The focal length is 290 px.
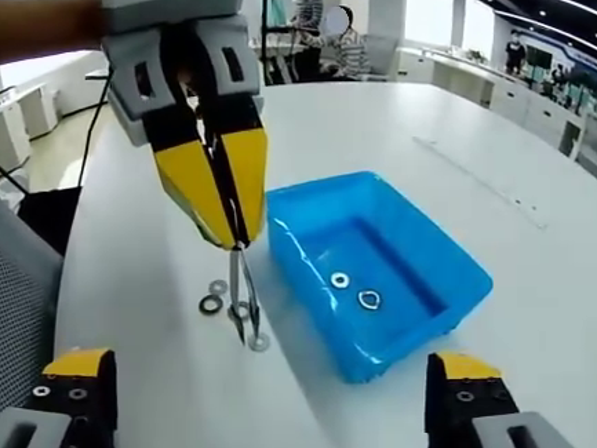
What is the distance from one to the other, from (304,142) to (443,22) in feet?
18.30

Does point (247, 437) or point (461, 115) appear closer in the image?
point (247, 437)

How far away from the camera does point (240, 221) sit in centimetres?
11.8

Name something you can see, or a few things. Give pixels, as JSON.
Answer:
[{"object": "tweezers", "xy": [248, 290]}]

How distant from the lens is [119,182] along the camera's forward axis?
355 mm

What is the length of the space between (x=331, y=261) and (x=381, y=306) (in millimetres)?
62

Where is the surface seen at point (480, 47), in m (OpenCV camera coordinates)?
(3.630, -3.398, 4.072)

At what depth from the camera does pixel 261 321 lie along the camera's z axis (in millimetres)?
209

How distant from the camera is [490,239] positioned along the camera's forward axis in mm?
293

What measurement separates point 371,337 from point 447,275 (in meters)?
0.08

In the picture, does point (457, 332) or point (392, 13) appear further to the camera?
point (392, 13)

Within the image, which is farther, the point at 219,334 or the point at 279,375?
the point at 219,334

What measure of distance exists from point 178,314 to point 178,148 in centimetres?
14.8

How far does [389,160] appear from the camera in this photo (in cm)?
42.7

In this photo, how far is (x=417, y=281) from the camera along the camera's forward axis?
9.33 inches

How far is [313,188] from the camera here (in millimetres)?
264

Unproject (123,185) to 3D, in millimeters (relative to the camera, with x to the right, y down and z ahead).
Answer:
(-242, -54, 349)

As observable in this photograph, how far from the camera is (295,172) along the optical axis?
38.2 centimetres
